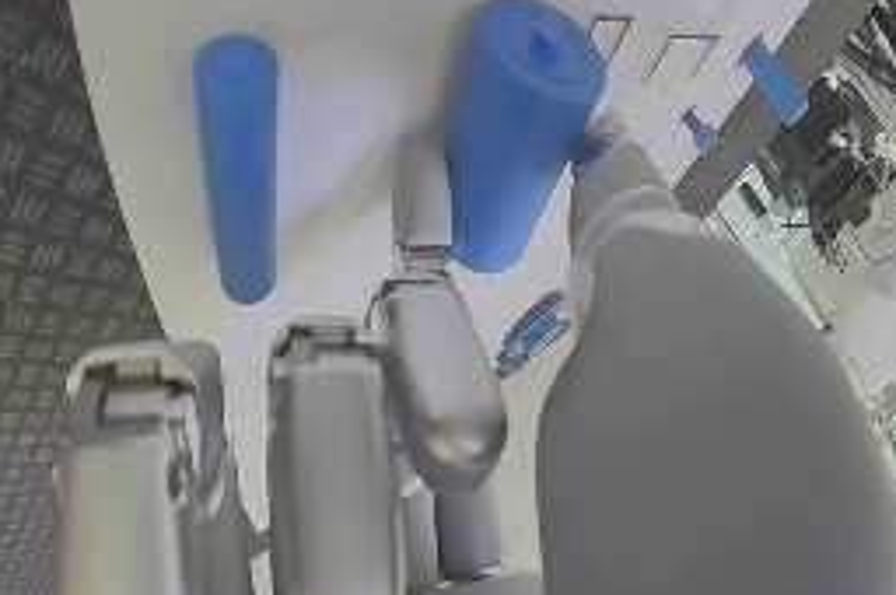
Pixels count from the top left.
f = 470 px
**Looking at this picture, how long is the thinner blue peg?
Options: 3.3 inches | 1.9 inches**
1.9 inches

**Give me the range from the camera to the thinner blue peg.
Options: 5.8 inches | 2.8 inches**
2.8 inches

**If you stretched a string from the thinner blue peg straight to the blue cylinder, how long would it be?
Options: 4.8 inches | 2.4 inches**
2.4 inches

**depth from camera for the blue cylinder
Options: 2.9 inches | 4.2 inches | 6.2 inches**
4.2 inches

